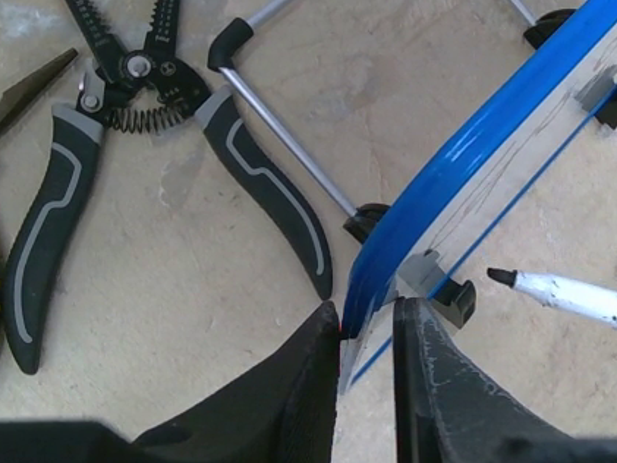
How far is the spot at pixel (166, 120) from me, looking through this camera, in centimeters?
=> 28.2 centimeters.
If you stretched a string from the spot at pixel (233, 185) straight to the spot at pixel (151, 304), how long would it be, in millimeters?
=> 61 millimeters.
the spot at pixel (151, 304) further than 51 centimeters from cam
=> No.
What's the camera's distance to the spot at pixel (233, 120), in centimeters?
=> 28.2 centimeters.
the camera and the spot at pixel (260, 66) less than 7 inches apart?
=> No.
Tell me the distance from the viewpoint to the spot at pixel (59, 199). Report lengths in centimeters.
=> 26.4 centimeters.
